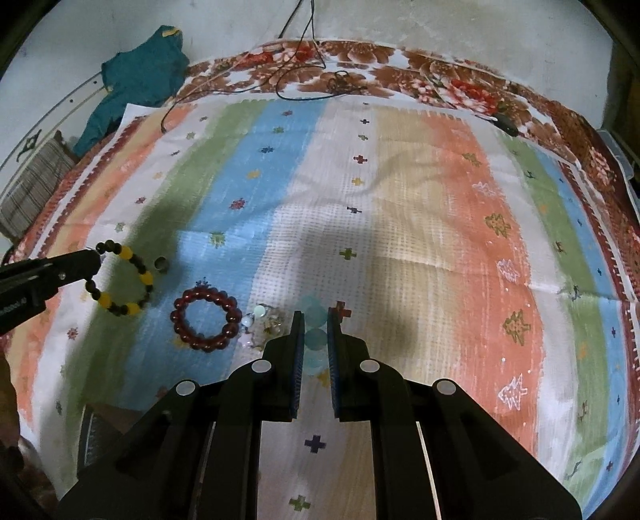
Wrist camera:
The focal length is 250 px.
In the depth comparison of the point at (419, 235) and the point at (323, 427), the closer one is the point at (323, 427).
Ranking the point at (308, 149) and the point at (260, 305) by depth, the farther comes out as the point at (308, 149).
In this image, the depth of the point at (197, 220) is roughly eleven inches.
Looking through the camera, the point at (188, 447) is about two inches away.
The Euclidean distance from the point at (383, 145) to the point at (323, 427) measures fifteen inches.
